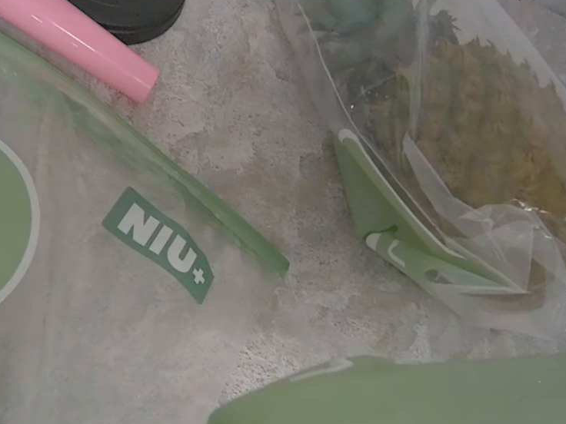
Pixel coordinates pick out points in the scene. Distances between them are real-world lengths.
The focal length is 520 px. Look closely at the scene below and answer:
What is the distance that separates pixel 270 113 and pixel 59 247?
0.159 meters

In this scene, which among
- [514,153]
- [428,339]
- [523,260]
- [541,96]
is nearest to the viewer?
[523,260]

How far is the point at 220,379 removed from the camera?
26.8 centimetres

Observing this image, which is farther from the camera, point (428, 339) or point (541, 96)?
point (428, 339)

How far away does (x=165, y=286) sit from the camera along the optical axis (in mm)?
267

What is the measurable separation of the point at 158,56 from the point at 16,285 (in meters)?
0.156

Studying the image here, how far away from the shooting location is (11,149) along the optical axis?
24.6cm

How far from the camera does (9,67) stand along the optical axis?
0.842 ft

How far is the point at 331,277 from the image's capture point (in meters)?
0.323

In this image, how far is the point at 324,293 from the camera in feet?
1.039

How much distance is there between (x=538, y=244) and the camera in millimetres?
262

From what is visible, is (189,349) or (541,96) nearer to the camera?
(189,349)

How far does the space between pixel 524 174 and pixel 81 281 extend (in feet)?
0.745

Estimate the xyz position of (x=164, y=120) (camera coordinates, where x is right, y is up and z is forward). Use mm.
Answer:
(-73, 51, 299)

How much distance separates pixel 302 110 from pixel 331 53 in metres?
0.046

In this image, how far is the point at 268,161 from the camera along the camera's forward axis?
0.326 m

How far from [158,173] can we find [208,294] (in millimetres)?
69

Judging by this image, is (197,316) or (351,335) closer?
(197,316)

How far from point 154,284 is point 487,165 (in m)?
0.179

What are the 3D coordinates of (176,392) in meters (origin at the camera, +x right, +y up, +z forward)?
(-0.055, -0.084, 0.254)

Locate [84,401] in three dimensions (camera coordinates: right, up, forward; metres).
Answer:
(-0.093, -0.082, 0.230)

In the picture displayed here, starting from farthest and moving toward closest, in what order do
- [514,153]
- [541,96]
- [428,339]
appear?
[428,339]
[541,96]
[514,153]

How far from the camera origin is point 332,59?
0.317 metres
